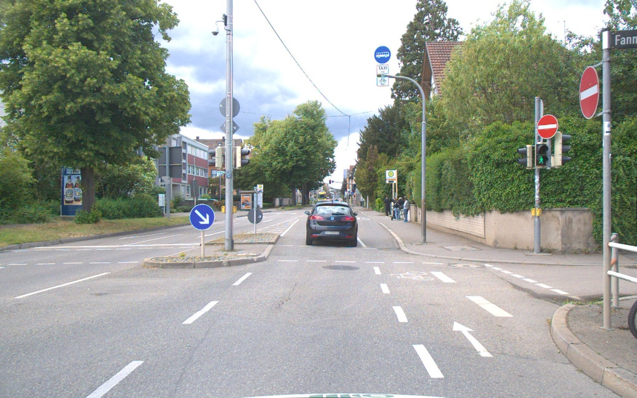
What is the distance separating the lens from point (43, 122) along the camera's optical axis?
24.7 meters

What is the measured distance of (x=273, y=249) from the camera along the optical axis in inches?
629

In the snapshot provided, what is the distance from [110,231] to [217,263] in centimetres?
1628

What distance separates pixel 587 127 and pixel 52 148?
2174 centimetres

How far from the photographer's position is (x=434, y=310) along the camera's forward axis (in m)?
7.62

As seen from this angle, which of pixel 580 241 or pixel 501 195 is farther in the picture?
pixel 501 195

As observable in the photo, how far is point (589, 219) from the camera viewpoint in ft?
47.4

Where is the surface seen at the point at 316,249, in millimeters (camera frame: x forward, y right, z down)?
(16617, -217, 1586)

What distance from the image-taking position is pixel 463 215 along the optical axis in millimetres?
20031

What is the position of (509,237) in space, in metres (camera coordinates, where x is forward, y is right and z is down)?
(15.62, 5.40, 1.16)

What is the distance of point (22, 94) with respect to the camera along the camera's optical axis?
24312 millimetres

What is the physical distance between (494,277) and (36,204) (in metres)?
35.0

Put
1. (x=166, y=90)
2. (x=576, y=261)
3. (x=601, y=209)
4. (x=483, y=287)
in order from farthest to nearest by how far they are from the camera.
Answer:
(x=166, y=90) > (x=601, y=209) > (x=576, y=261) > (x=483, y=287)

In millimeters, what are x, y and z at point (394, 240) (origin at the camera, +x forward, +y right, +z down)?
(20701, 2752, 1656)

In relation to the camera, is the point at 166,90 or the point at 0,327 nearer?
the point at 0,327

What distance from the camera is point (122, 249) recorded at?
59.2 ft

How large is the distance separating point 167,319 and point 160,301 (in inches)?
52.4

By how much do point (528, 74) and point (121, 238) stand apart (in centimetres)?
1826

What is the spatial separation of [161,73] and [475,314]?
26.0m

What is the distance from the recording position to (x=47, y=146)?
24.3m

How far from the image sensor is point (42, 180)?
38.8 m

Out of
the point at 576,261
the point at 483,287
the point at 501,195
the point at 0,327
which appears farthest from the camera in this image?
the point at 501,195

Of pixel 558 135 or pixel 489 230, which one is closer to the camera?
pixel 558 135
